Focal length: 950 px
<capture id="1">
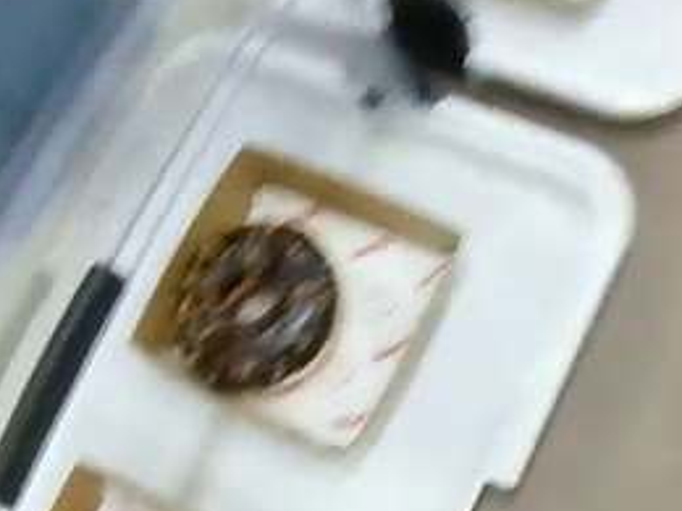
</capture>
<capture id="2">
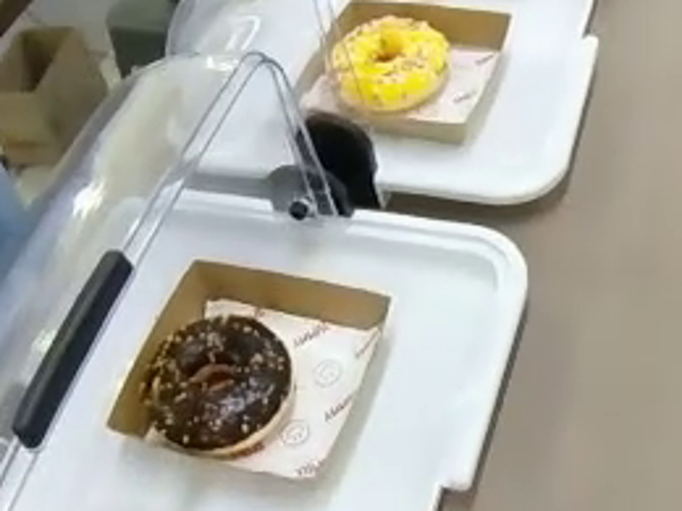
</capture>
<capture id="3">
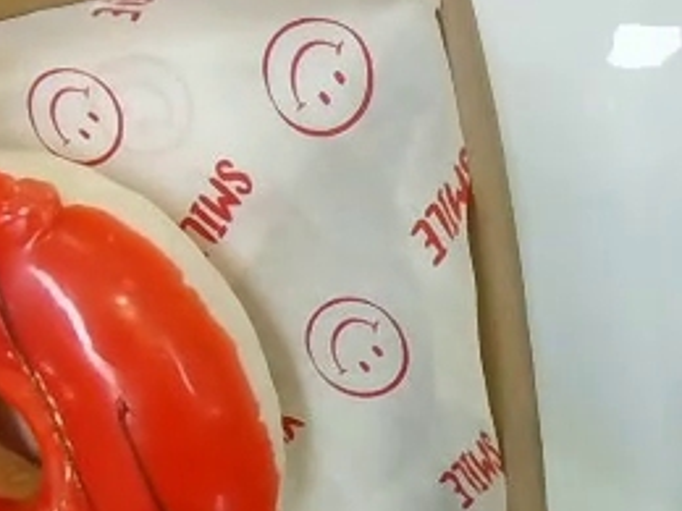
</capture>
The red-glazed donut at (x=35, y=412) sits 13 cm from the camera.
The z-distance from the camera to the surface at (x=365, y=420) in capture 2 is 55 cm.
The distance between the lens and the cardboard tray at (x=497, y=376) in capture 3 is 14 cm.
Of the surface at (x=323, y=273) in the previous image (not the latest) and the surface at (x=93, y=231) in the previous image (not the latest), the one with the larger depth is the surface at (x=323, y=273) in the previous image (not the latest).
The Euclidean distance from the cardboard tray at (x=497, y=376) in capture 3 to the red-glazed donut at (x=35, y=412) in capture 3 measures 7 cm.
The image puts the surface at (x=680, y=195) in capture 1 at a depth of 49 cm.
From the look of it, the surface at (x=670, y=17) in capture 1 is 52 cm from the camera.
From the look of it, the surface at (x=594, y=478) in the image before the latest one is 51 cm from the camera.
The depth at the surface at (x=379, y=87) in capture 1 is 50 cm.
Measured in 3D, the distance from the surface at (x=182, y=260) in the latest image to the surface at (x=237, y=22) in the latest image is 4 cm.
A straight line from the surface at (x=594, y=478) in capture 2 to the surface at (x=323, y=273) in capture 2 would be 22 cm long.
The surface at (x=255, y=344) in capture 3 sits 14 cm from the camera.
